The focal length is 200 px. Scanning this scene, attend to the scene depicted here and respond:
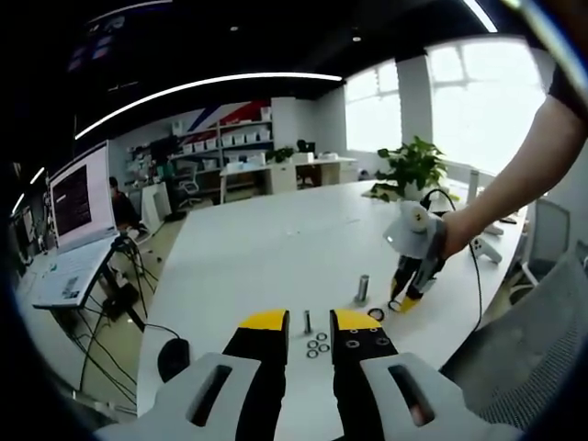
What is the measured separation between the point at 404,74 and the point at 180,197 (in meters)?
4.844

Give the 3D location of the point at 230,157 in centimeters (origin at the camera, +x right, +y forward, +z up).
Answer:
(-199.9, 460.6, 175.6)

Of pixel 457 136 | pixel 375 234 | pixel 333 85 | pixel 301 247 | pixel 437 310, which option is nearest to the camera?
pixel 437 310

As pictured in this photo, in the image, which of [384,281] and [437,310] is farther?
[384,281]

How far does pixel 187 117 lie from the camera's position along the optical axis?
3.943m

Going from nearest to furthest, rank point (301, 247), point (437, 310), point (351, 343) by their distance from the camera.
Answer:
point (351, 343) < point (437, 310) < point (301, 247)

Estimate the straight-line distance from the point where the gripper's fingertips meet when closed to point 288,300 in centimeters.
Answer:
28.1

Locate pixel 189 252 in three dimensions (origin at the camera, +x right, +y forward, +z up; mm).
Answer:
(-403, 580, -95)

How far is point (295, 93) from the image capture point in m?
4.701

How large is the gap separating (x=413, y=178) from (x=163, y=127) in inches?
229.24

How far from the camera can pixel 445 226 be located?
0.743 feet

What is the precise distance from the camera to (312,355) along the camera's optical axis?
10.27 inches

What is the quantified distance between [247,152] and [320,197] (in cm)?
435.0

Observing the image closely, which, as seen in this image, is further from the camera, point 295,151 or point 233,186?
point 233,186

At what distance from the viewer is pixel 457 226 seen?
219 mm

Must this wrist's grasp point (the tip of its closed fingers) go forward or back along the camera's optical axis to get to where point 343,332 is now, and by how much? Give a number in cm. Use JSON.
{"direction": "back", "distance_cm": 4.2}

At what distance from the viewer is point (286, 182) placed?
9.877 ft

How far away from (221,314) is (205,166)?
510.3cm

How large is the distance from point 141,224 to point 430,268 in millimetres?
2413

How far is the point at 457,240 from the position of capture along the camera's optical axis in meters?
0.219

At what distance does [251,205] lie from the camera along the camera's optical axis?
3.338 feet

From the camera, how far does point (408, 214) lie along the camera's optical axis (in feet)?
0.715

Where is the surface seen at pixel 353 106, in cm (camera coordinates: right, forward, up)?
(100.5, 352.7, 254.0)

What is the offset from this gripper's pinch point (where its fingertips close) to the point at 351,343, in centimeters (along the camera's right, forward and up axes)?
(2.3, -5.0, -0.3)

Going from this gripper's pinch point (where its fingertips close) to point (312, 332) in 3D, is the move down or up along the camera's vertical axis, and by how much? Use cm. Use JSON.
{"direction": "down", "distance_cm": 13.9}

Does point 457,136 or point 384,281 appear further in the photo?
point 457,136

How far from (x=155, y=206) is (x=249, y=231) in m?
3.434
